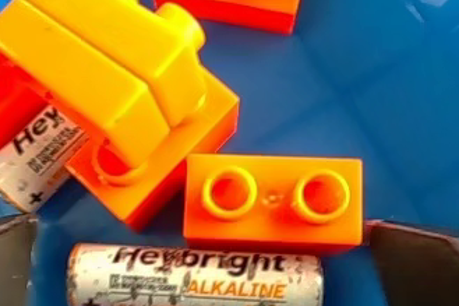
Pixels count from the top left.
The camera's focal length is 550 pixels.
Prompt: Locate a single orange brick and estimate the distance from the camera (inches). It may not be in the frame, in which case answer "absent".
Response: column 275, row 203, 3.8 inches

Prompt: Report the depth value at the grey-silver cylindrical battery at column 197, row 287. Give it in inches. It may not be in the frame, in which case answer "absent".
Response: 4.0 inches

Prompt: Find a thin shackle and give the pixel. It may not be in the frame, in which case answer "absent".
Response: absent

